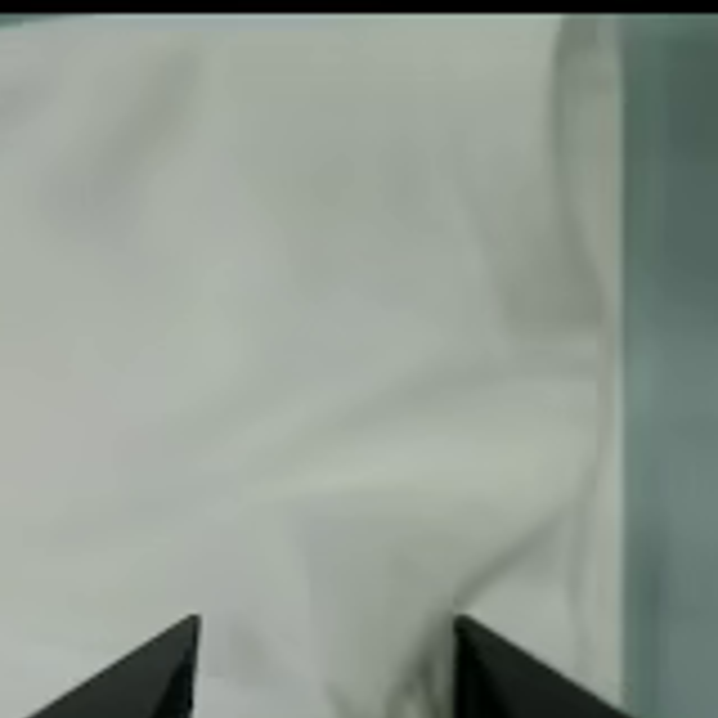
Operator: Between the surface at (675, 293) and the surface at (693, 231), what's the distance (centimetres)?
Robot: 1.1
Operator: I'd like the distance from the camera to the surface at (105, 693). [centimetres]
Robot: 14.9
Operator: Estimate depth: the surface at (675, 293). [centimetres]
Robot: 16.6
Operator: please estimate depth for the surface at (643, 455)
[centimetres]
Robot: 18.1
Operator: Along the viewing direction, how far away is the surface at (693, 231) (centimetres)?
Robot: 16.1
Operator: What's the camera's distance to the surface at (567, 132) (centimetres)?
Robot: 16.3
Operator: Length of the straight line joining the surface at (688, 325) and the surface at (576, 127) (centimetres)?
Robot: 3.6
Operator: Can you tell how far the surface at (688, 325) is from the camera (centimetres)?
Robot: 16.7
